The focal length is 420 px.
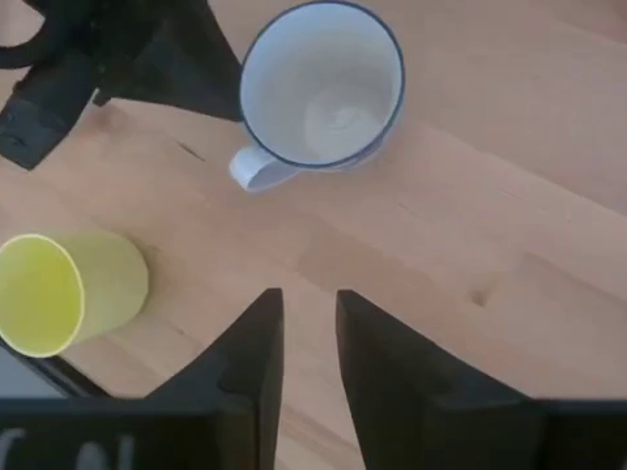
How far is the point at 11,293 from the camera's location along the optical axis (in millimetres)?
294

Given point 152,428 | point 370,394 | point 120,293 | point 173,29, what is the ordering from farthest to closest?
1. point 120,293
2. point 173,29
3. point 370,394
4. point 152,428

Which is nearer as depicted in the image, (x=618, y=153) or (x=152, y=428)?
(x=152, y=428)

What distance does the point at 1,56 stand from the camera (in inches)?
5.56

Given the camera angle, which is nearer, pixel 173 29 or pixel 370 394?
pixel 370 394

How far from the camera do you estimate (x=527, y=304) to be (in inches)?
11.67

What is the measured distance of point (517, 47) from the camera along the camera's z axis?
11.42 inches

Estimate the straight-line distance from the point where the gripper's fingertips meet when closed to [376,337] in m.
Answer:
0.036

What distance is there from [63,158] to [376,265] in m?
0.297

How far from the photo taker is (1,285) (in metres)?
0.289

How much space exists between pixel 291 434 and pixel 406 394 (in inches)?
12.11

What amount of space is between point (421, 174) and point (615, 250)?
13.0cm

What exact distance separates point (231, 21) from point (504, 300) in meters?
0.293

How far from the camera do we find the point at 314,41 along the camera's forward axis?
0.752 ft

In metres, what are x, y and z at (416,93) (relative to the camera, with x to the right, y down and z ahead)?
(0.072, -0.100, 0.305)

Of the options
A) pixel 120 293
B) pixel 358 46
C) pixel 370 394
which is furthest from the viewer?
pixel 120 293

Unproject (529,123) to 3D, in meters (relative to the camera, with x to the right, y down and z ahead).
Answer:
(0.143, -0.074, 0.291)

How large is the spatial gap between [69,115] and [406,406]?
0.504 feet

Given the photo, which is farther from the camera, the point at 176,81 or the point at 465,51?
the point at 465,51

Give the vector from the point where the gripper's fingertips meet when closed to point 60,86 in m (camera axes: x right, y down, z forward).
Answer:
(-0.094, -0.073, 0.037)

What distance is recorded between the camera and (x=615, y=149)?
282mm

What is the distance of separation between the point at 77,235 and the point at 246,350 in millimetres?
284

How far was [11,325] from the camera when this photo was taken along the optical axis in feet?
0.936

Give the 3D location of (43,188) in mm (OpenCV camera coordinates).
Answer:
(-255, -44, 376)

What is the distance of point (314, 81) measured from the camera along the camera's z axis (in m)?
0.238

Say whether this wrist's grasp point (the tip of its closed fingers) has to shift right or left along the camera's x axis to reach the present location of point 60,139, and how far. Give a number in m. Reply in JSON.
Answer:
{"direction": "left", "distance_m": 0.099}

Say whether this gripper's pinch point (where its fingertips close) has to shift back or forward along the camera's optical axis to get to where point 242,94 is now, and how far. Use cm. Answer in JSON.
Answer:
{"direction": "forward", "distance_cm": 11.5}
